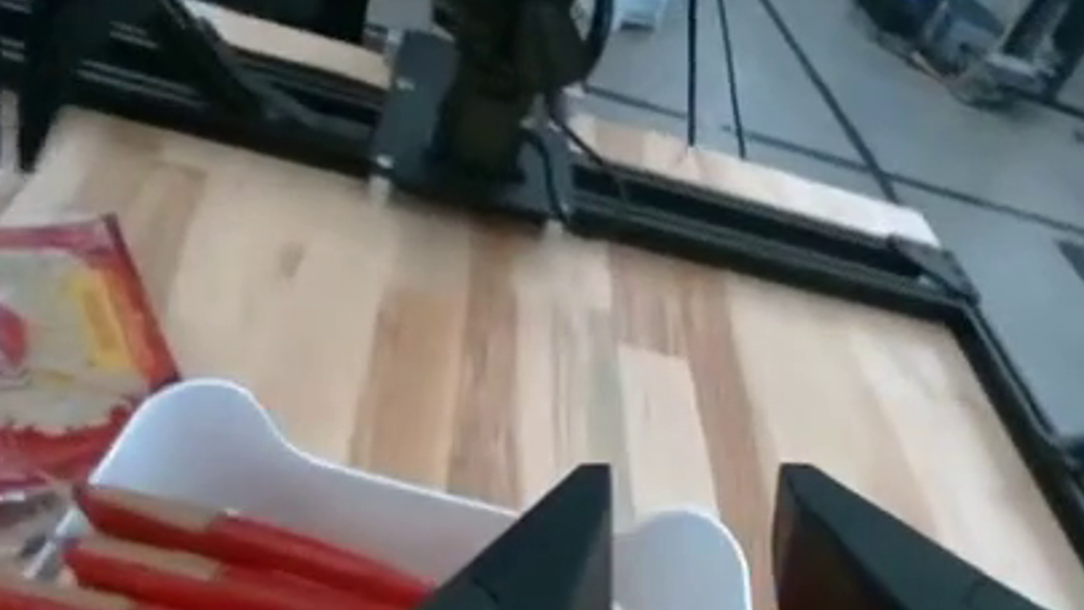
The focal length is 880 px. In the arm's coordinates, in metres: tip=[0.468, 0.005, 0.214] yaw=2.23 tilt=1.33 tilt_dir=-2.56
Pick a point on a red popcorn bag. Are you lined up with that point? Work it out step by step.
Red popcorn bag: pixel (9, 349)
Going straight down, the gripper lands: below the picture
Gap right in the picture ≈ -0.208 m
Gap up in the picture ≈ 0.208 m
Picture right, in the arm's axes = (cos(yaw), sin(yaw)) = (cos(2.23), sin(2.23)) = (-0.612, 0.790)
Picture up, in the arm's axes = (-sin(yaw), cos(yaw)) = (-0.790, -0.612)
Move = gap right × picture right + gap up × picture up = -0.208 × (-0.612, 0.790) + 0.208 × (-0.790, -0.612) = (-0.037, -0.292) m
Goal = tip + move = (0.468, 0.005) + (-0.037, -0.292) = (0.431, -0.287) m
Distance to move = √((-0.037)² + (-0.292)²) = 0.294 m
Lined up (within 0.02 m)? 0.294 ≥ 0.02, so no
